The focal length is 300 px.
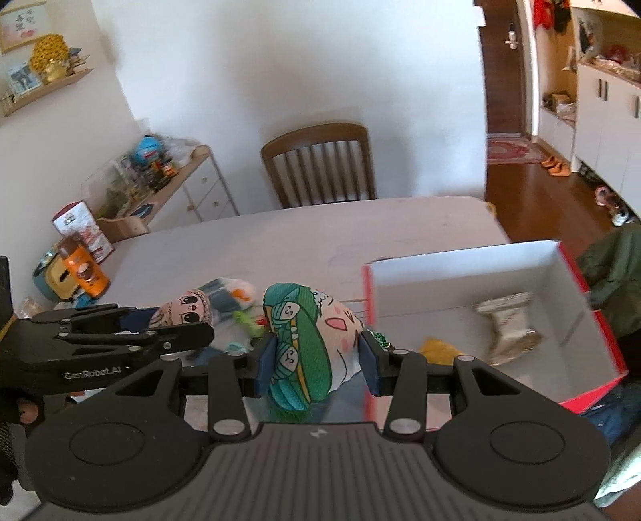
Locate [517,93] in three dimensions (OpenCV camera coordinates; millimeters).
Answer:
(1963, -1709, 2079)

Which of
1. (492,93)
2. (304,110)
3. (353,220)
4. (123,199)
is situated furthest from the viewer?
(492,93)

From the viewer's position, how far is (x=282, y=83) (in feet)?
3.546

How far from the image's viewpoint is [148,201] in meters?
1.036

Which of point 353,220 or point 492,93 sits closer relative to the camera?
point 353,220

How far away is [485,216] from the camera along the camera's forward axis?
544mm

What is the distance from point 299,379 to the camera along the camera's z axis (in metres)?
0.123

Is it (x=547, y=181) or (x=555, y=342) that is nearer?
(x=555, y=342)

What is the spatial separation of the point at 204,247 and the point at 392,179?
3.191 feet

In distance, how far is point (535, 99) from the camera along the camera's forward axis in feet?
6.287

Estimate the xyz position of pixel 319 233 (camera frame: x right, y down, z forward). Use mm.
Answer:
(3, -72, 629)

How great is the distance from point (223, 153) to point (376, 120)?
0.740m

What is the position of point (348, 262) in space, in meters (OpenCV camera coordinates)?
(0.056, -0.010, 0.546)

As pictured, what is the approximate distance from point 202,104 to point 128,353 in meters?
1.373

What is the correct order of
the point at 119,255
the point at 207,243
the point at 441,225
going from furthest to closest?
the point at 119,255, the point at 207,243, the point at 441,225

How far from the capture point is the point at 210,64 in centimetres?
102.0

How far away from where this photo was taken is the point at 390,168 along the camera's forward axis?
1.311 meters

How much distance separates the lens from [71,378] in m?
0.106

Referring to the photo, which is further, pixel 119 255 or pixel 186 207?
pixel 186 207

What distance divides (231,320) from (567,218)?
2.099 meters

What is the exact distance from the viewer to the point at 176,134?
4.170 ft

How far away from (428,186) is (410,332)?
112.9 cm

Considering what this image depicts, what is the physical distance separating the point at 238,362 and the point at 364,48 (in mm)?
1250
